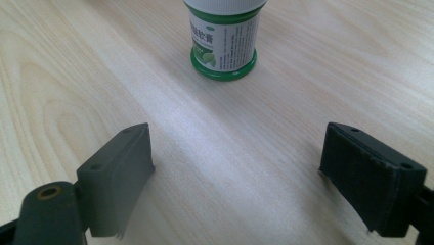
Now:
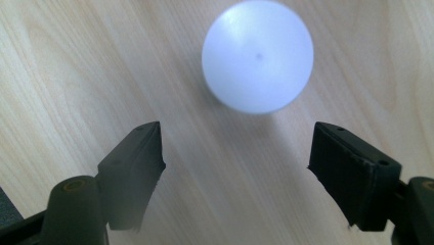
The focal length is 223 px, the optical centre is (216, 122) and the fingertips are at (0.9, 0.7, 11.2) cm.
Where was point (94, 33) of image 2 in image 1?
[85, 58]
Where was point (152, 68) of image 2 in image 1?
[139, 72]
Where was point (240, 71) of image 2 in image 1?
out of view
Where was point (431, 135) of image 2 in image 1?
out of view
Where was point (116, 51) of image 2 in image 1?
[104, 66]
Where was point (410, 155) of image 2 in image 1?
out of view
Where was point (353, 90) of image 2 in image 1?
[341, 50]
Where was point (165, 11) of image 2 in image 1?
[148, 33]
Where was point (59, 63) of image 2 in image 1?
[45, 86]
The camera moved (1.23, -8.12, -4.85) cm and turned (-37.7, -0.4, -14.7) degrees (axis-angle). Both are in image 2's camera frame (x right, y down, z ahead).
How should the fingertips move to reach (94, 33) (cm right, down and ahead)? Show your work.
Match in image 1: (85, 58)
Lens distortion: small
Corrected for the turn = (85, 58) rotated by (37.7, 0.4, 14.7) degrees = (55, -251)
Parallax in y = -251 - 33 = -284 px
Pixels from centre = -251 - 122 = -373 px
Depth = (focal length · move down - pixels from centre · move ahead) / parallax = (223 · (-8.12) - (-373) · (-4.85)) / (-284) = (-1810.76 - 1809.05) / (-284) = -3619.81 / (-284) = 12.7 cm
Right of the camera = (x - centre x) · depth / focal length = (94 - 216) · 12.7 / 223 = -6.9 cm
Down from the camera = (y - centre y) · depth / focal length = (33 - 122) · 12.7 / 223 = -5.1 cm
From the fingertips = (right, down, depth) - fingertips = (-6.9, -5.1, 12.7) - (0.9, 0.7, 11.2) = (-7.8, -5.8, 1.5) cm
If I closed now, would that point be between the fingertips? no
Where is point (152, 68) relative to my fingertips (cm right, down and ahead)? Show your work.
Match in image 1: (139, 72)
Lens distortion: small
Corrected for the turn = (139, 72) rotated by (37.7, 0.4, 14.7) degrees = (147, -181)
Parallax in y = -181 - 68 = -249 px
Pixels from centre = -181 - 122 = -303 px
Depth = (focal length · move down - pixels from centre · move ahead) / parallax = (223 · (-8.12) - (-303) · (-4.85)) / (-249) = (-1810.76 - 1469.55) / (-249) = -3280.31 / (-249) = 13.2 cm
Right of the camera = (x - centre x) · depth / focal length = (152 - 216) · 13.2 / 223 = -3.8 cm
Down from the camera = (y - centre y) · depth / focal length = (68 - 122) · 13.2 / 223 = -3.2 cm
From the fingertips = (right, down, depth) - fingertips = (-3.8, -3.2, 13.2) - (0.9, 0.7, 11.2) = (-4.7, -3.9, 2.0) cm
If I closed now, would that point be between the fingertips? no
